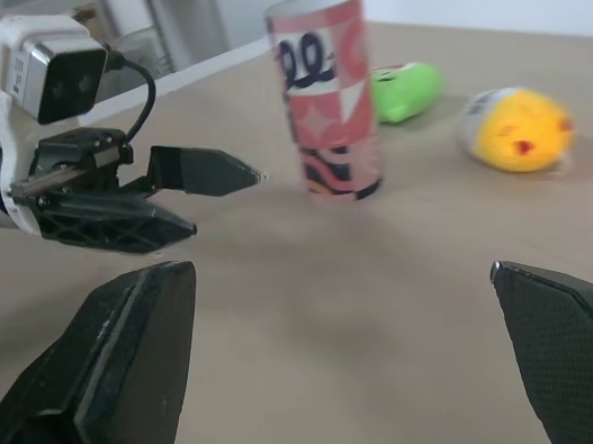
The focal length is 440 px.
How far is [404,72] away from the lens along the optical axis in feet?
1.424

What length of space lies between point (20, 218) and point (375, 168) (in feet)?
0.797

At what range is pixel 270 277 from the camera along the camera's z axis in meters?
0.302

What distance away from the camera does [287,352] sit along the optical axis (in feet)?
0.800

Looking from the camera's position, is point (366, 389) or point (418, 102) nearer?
point (366, 389)

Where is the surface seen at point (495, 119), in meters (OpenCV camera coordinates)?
(0.150, -0.077, 0.331)

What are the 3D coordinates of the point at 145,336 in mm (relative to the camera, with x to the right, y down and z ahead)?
(-23, 17, 67)

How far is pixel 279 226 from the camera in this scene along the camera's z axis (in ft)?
1.146

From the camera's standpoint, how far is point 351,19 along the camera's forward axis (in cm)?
28.7

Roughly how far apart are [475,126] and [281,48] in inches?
6.44

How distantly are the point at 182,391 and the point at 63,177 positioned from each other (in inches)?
6.91

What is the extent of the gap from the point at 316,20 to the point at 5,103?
0.595 ft

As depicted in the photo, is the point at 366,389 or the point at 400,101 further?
the point at 400,101

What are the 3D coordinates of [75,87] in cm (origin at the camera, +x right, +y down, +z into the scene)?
(-11.3, -6.9, 22.8)

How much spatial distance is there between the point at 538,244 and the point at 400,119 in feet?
0.681

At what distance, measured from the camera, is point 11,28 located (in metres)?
0.206

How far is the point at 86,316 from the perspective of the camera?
67 mm

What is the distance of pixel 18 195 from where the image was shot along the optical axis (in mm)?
212

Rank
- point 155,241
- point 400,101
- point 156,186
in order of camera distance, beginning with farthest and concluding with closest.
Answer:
point 400,101 > point 156,186 > point 155,241

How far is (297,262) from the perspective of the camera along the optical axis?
1.012 feet

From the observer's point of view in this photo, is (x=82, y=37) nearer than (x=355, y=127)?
Yes

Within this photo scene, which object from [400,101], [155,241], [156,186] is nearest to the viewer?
[155,241]

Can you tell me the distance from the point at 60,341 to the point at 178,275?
26 millimetres
